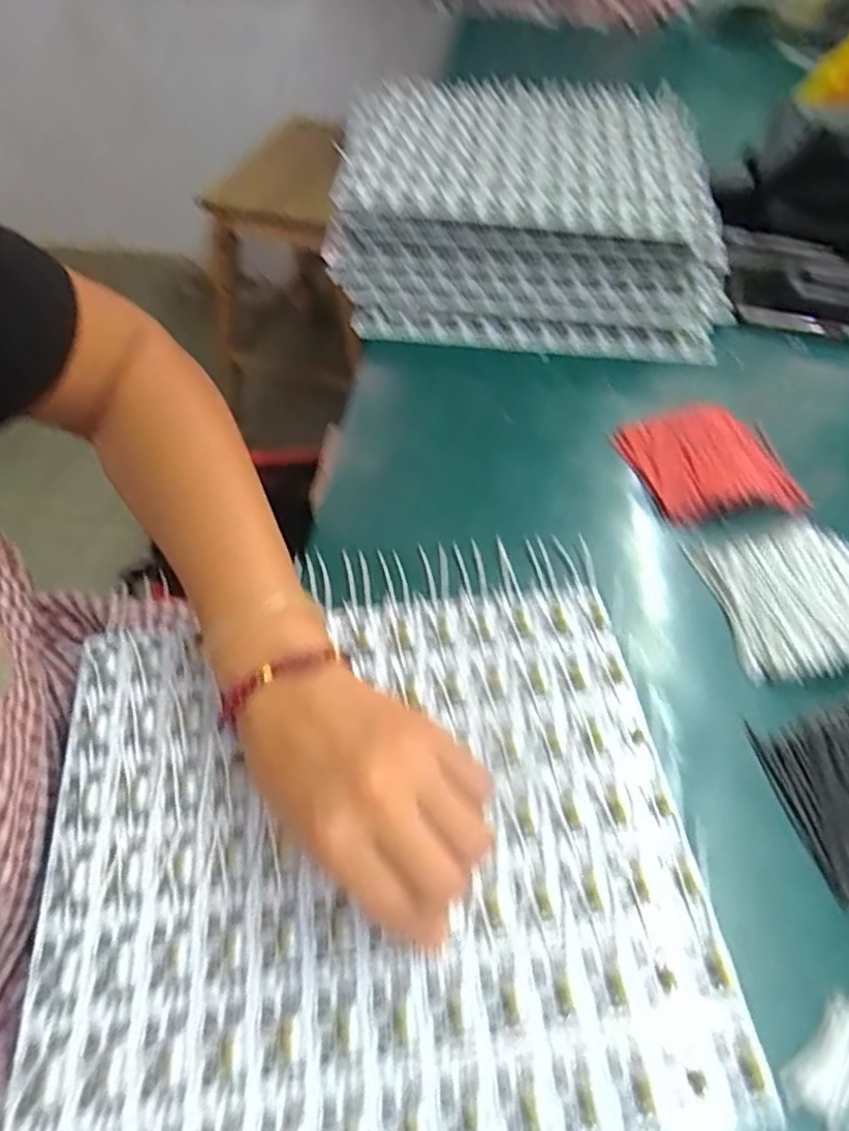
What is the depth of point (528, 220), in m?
0.55
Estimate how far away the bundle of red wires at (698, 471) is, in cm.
46.0
